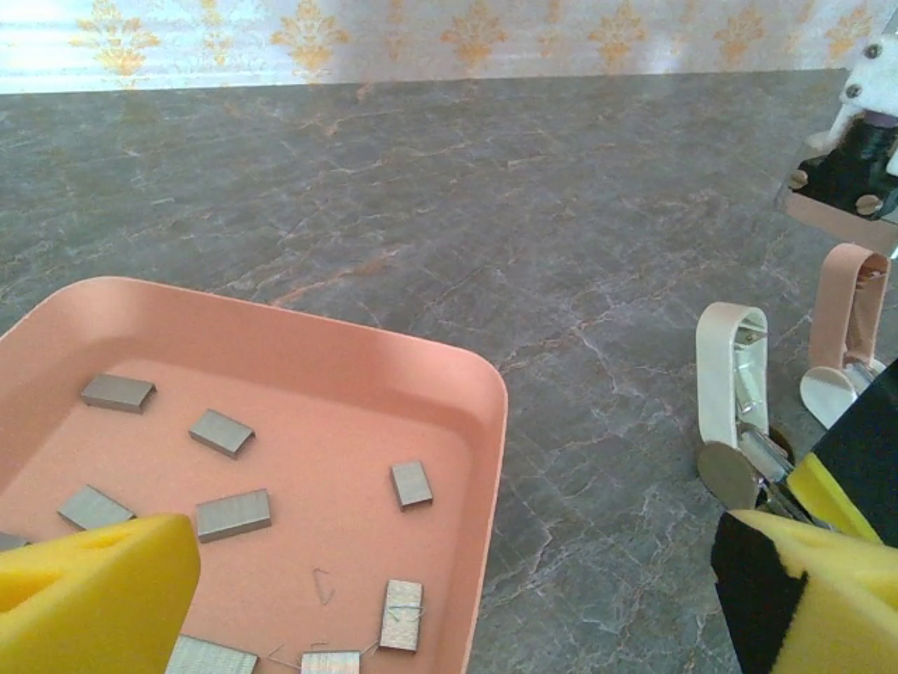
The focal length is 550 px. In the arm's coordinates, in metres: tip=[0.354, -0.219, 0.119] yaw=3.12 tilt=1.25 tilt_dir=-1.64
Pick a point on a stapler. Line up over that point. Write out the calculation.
Stapler: at (848, 309)
Going straight down, the gripper lands: below the picture
Offset right in the picture ~ 0.180 m
Offset up in the picture ~ 0.137 m
Picture right, in the arm's axes = (cos(yaw), sin(yaw)) = (cos(3.12), sin(3.12)) = (-1.000, 0.022)
Picture up, in the arm's axes = (-sin(yaw), cos(yaw)) = (-0.022, -1.000)
Move = offset right * picture right + offset up * picture up = 0.180 * (-1.000, 0.022) + 0.137 * (-0.022, -1.000) = (-0.183, -0.133) m
Target = tip + move = (0.354, -0.219) + (-0.183, -0.133) = (0.171, -0.352) m
Distance to move = sqrt((-0.183)**2 + (-0.133)**2) = 0.226 m
Already lined up (within 0.02 m)? 0.226 >= 0.02, so no
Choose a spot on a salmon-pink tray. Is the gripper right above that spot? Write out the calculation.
Salmon-pink tray: at (484, 407)
Going straight down, the gripper lands: below the picture
Offset right in the picture ~ 0.023 m
Offset up in the picture ~ 0.092 m
Picture right, in the arm's axes = (cos(yaw), sin(yaw)) = (cos(3.12), sin(3.12)) = (-1.000, 0.022)
Picture up, in the arm's axes = (-sin(yaw), cos(yaw)) = (-0.022, -1.000)
Move = offset right * picture right + offset up * picture up = 0.023 * (-1.000, 0.022) + 0.092 * (-0.022, -1.000) = (-0.025, -0.091) m
Target = tip + move = (0.354, -0.219) + (-0.025, -0.091) = (0.329, -0.310) m
Distance to move = sqrt((-0.025)**2 + (-0.091)**2) = 0.094 m
Lined up (within 0.02 m)? 0.094 >= 0.02, so no
